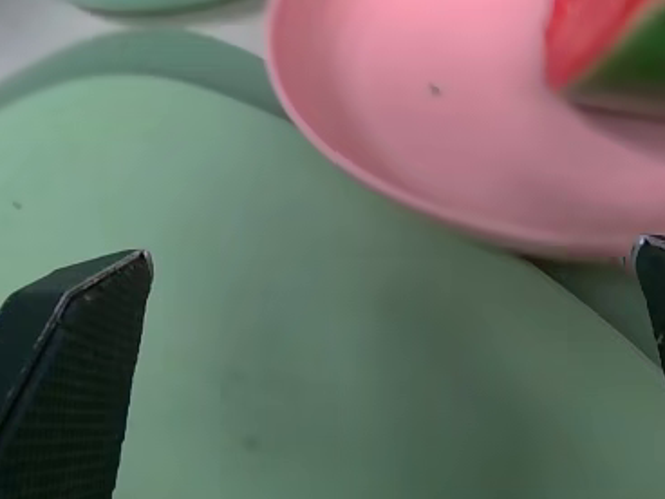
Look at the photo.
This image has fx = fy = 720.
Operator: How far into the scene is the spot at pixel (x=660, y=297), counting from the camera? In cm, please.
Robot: Approximately 9.4cm.
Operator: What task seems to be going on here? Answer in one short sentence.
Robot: A gripper seems to be handling or moving items among colored dishes.
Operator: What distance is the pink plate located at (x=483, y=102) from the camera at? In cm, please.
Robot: Approximately 20.4cm.
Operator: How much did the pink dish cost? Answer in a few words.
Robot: Can't tell from the photo
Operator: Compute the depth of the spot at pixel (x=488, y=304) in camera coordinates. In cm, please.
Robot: Approximately 16.8cm.
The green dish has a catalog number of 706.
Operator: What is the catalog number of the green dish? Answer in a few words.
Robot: Catalog number 706
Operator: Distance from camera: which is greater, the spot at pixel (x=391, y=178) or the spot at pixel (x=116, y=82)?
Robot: The spot at pixel (x=116, y=82).
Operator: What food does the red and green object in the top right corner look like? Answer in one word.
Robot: Watermelon
